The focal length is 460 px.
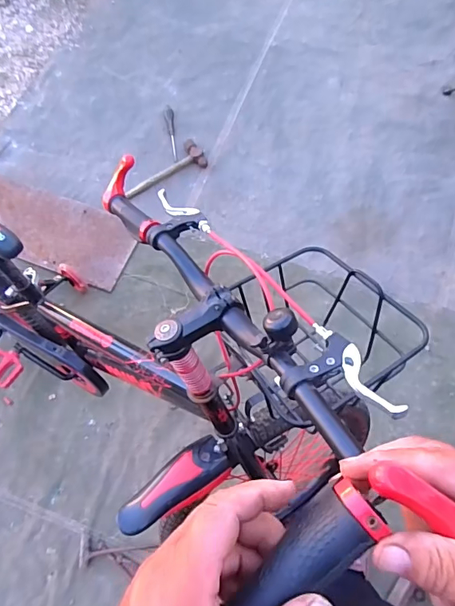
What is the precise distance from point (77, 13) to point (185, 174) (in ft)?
2.816

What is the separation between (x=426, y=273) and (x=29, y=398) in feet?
4.001

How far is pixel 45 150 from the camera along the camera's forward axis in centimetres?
154.7

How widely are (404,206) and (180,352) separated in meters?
1.165

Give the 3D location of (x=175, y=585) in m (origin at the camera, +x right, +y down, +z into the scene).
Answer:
(-0.023, 0.125, 0.202)

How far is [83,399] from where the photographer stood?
1287 mm

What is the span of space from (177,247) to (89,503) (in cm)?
92.5

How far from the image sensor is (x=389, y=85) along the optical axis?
5.363 feet

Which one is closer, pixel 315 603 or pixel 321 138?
pixel 315 603

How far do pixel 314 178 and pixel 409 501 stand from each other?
1395 mm

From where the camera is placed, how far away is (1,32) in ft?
5.682

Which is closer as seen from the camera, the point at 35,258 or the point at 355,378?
the point at 355,378

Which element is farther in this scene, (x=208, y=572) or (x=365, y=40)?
(x=365, y=40)

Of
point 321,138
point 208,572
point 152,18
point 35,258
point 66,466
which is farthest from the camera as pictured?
point 152,18

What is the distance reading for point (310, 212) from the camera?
57.52 inches

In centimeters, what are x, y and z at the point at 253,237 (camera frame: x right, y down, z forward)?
(8.2, -20.8, 144.5)

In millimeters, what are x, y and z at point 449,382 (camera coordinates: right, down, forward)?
(608, 218, 1253)

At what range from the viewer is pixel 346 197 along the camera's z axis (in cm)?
147.4

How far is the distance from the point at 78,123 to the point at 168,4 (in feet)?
2.082

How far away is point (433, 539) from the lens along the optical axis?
0.217m

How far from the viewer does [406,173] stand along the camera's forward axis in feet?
4.916

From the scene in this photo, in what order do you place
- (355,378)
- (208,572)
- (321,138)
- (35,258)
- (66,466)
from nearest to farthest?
1. (208,572)
2. (355,378)
3. (66,466)
4. (35,258)
5. (321,138)

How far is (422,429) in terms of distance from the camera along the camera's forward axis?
1.179 meters
